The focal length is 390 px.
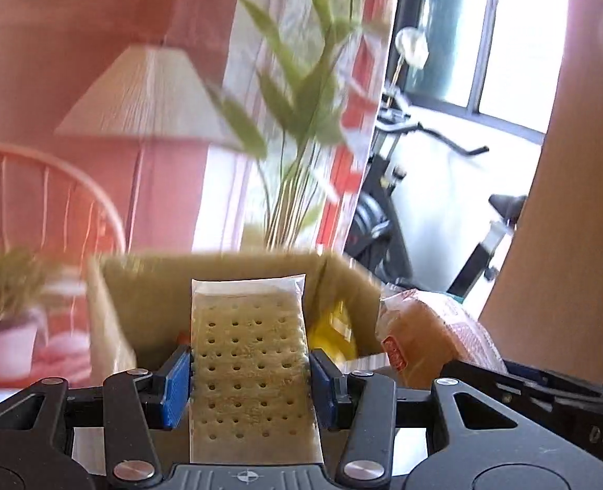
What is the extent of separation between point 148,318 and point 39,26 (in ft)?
1.174

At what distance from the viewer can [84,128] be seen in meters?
0.399

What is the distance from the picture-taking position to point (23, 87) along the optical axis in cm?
32.4

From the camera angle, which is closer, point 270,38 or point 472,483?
point 472,483

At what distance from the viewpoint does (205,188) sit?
0.569m

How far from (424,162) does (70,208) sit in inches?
58.60

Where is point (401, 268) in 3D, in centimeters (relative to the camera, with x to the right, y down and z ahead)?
(37.1, 8.4, 140.1)

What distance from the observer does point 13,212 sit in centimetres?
37.1

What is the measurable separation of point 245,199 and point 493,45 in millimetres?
1535

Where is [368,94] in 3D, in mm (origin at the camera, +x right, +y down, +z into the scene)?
(141, -304, 737)

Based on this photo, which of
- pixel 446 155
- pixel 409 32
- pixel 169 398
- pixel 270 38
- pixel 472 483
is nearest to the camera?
pixel 472 483

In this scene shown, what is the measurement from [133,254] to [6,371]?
0.312m

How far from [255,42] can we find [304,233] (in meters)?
0.373

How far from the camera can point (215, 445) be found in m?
0.116

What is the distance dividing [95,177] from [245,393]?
1.362 ft

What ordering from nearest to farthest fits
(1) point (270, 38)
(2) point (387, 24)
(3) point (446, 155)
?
1. (1) point (270, 38)
2. (2) point (387, 24)
3. (3) point (446, 155)

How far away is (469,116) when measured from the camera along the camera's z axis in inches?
61.06

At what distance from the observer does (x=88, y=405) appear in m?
0.080

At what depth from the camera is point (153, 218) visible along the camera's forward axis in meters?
0.524

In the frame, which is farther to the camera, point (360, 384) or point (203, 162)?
point (203, 162)

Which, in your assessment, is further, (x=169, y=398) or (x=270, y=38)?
(x=270, y=38)

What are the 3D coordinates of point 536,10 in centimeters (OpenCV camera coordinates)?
(105.6, -100.4, 121.7)

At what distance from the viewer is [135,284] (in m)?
0.366
